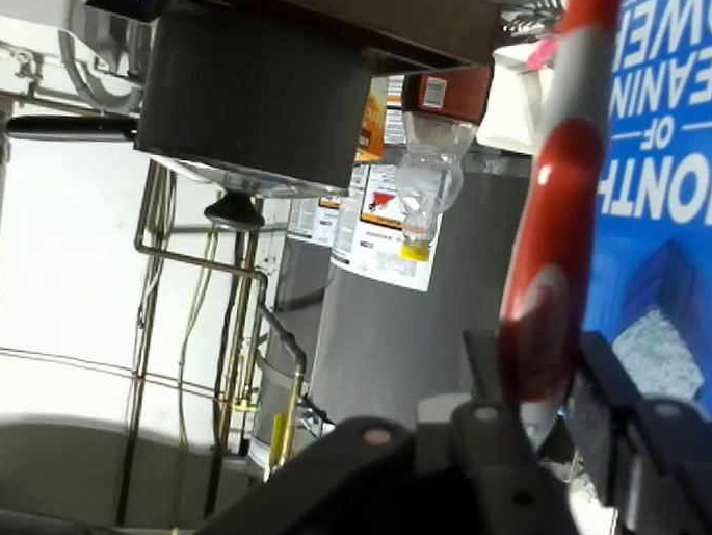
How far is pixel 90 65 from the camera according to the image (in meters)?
2.04

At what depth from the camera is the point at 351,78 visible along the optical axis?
65.9 cm

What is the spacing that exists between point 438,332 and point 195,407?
4.404 ft

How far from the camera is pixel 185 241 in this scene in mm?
2295

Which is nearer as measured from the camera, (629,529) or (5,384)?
(629,529)

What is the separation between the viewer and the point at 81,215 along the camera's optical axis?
222.2 cm

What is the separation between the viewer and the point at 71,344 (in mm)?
2311

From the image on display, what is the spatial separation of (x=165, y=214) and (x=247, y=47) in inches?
67.10

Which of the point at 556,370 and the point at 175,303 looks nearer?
the point at 556,370

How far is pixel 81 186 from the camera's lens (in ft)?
7.25

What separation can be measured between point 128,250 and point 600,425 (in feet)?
7.36

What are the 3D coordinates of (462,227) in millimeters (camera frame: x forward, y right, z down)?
(1336, 188, -70)

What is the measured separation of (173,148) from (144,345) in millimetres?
1844

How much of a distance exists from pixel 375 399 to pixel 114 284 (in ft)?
3.54

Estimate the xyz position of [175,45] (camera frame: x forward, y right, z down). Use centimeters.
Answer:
(60.5, -13.9, -17.2)

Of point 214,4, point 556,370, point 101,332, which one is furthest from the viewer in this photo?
point 101,332

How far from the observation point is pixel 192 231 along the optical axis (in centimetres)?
228.2

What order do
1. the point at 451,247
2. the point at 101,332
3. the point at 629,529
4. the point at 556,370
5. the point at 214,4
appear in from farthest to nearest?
the point at 101,332
the point at 451,247
the point at 214,4
the point at 556,370
the point at 629,529

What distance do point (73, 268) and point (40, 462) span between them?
2.209 ft

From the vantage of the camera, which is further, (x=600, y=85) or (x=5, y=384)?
(x=5, y=384)

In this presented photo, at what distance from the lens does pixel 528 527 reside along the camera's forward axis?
0.09m

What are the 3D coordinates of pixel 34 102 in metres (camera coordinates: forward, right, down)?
(2.150, -0.872, -0.449)

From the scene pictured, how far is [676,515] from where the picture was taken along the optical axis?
0.10 m
